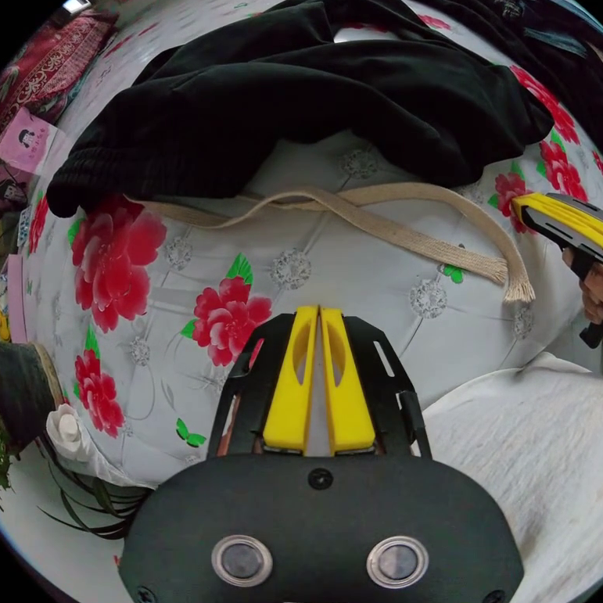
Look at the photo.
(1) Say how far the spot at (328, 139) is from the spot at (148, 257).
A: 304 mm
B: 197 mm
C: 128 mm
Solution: B
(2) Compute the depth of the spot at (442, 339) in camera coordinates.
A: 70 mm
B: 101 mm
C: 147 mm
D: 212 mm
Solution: C
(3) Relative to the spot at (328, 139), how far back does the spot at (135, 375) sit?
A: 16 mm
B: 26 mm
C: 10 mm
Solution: B
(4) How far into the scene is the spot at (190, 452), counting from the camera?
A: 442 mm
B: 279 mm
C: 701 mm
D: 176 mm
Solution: D
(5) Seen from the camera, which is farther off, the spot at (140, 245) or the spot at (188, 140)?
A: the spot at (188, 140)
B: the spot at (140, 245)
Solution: B
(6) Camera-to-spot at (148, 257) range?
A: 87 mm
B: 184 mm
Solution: B
